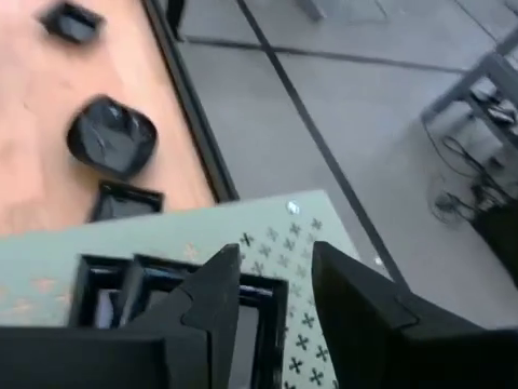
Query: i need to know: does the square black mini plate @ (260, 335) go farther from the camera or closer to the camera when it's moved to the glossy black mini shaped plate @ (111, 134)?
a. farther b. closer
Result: a
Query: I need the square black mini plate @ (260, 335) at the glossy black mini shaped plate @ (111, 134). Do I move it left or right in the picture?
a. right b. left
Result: b
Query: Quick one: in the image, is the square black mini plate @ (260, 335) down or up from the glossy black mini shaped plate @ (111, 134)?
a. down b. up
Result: a
